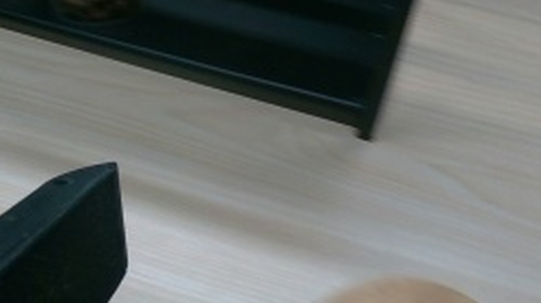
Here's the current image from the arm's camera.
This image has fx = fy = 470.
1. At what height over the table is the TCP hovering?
11.5 centimetres
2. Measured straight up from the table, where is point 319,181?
0.0 centimetres
